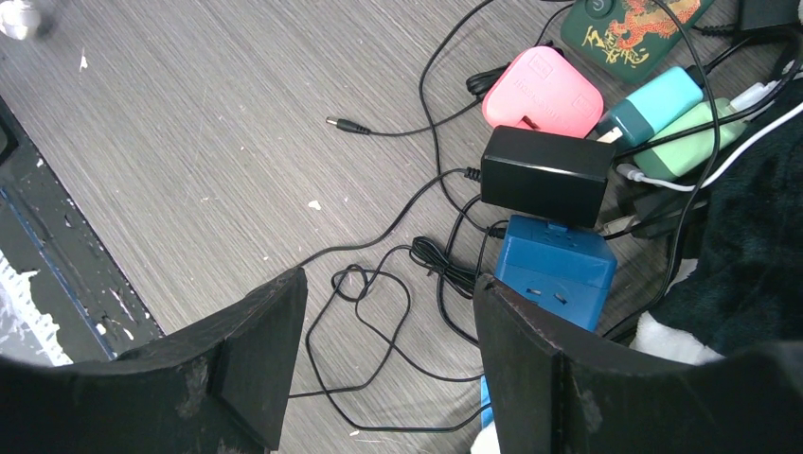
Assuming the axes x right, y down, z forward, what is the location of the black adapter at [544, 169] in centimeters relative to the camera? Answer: (8.2, -3.4, 22.5)
